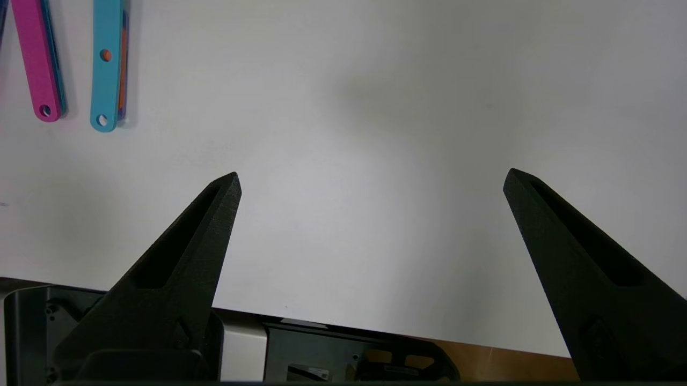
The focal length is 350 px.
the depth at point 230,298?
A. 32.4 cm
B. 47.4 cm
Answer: A
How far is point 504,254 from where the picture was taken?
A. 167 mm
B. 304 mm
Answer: B
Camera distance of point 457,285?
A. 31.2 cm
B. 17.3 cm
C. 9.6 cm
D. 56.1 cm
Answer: A
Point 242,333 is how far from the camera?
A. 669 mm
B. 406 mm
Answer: B
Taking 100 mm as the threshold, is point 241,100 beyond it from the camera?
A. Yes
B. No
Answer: A
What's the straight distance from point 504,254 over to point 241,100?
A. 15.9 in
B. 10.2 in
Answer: B
